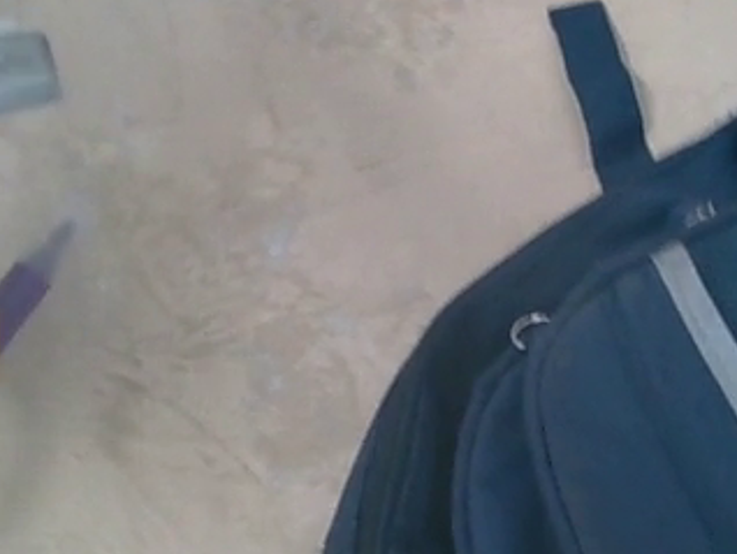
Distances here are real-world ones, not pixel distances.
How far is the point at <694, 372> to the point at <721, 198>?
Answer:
92mm.
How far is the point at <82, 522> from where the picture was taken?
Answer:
330mm.
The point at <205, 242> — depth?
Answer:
395mm.
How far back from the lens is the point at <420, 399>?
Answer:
249mm.
